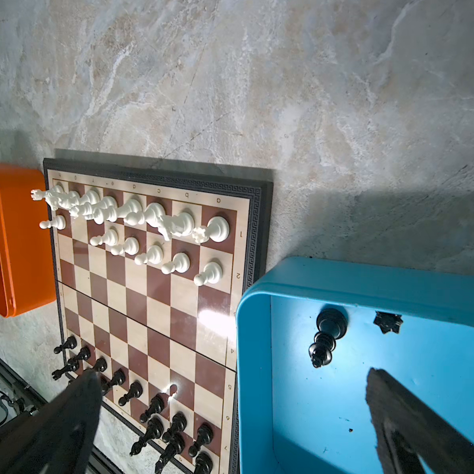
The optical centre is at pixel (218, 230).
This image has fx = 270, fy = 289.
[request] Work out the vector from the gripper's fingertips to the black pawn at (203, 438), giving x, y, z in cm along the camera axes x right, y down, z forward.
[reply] (-2.5, 12.7, 15.1)
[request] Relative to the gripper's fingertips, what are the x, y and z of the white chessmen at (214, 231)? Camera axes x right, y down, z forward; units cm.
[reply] (-1.1, -5.1, 10.3)
